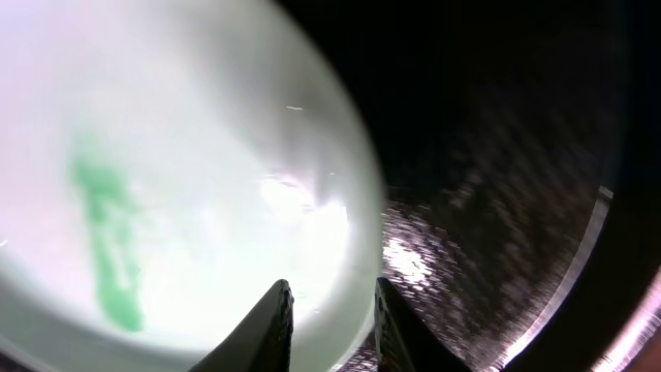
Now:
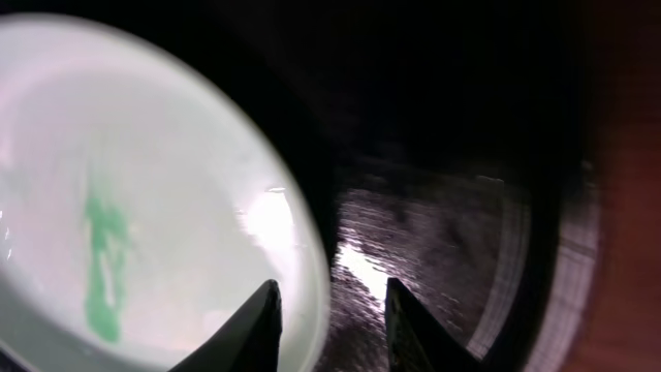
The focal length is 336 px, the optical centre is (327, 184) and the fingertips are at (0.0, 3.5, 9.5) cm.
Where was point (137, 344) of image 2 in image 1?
[165, 332]
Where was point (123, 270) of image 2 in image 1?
[132, 243]
